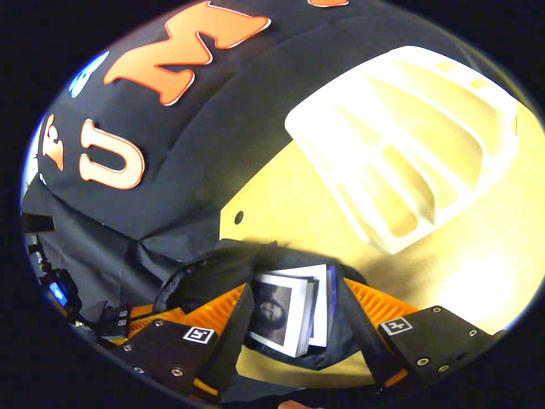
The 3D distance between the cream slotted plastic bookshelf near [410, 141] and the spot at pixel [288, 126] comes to 24.1 centimetres.
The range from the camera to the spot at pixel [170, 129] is 40.5 centimetres.
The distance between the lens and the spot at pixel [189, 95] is 34.1 centimetres.
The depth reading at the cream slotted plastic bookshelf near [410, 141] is 25.6 centimetres.
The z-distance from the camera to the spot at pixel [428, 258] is 17.5 centimetres.
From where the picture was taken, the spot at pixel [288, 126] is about 24.6 centimetres away.
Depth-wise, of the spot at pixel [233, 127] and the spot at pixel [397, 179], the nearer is the spot at pixel [397, 179].
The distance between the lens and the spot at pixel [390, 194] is 25.8 centimetres.
